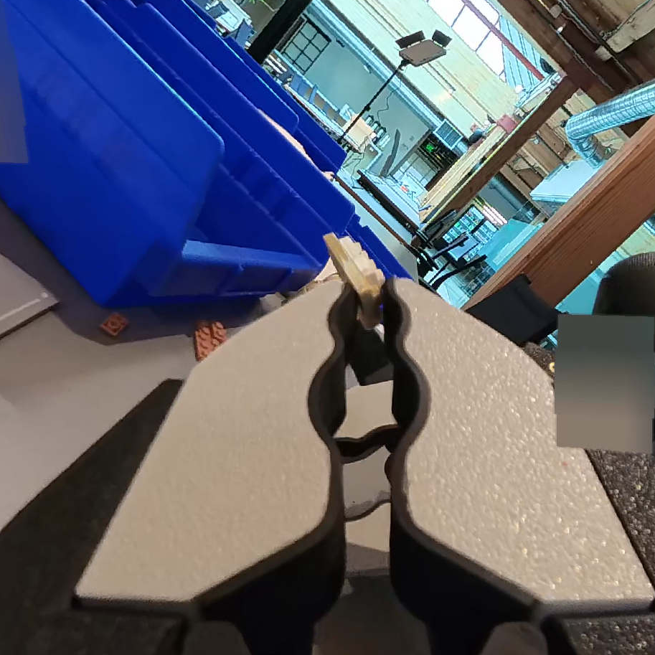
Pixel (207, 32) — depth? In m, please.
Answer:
~0.641 m
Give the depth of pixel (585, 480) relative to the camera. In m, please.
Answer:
~0.074 m
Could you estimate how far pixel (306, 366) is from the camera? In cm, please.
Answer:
~9.8 cm
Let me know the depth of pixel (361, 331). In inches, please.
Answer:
~14.7 in
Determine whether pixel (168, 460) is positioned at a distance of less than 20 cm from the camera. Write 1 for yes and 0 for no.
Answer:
1
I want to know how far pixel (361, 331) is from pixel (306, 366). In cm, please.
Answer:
~27.7 cm
